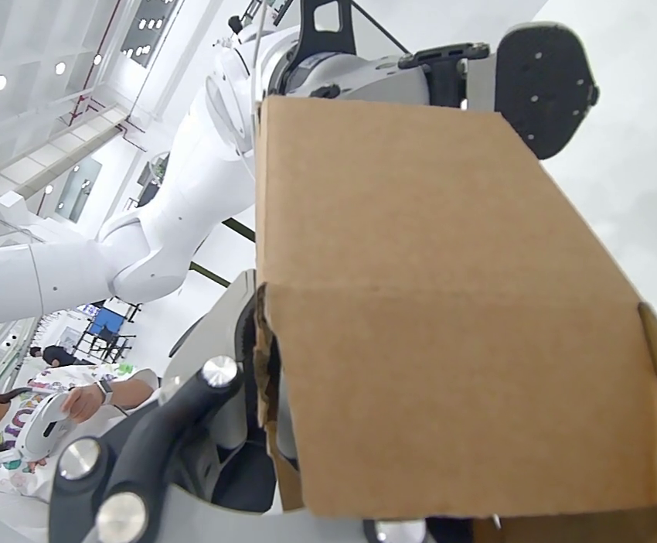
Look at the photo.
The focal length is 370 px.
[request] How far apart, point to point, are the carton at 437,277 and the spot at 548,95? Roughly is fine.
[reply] A straight line from the carton at 437,277 to the spot at 548,95 would be 14 cm long.
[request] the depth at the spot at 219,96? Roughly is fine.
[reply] Measured from the camera, the spot at 219,96 is 32 cm away.
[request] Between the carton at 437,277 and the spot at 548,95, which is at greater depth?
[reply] For the carton at 437,277 versus the spot at 548,95, the deeper object is the spot at 548,95.
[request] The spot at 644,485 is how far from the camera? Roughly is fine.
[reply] In camera coordinates, the spot at 644,485 has a depth of 7 cm.
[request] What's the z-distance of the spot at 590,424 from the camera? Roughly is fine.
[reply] The spot at 590,424 has a depth from the camera of 7 cm.
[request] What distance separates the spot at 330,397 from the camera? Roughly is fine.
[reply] Seen from the camera, the spot at 330,397 lies at a depth of 6 cm.
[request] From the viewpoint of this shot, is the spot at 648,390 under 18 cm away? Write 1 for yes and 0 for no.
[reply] 1
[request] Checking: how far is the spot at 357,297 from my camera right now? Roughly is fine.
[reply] The spot at 357,297 lies at roughly 7 cm from the camera.
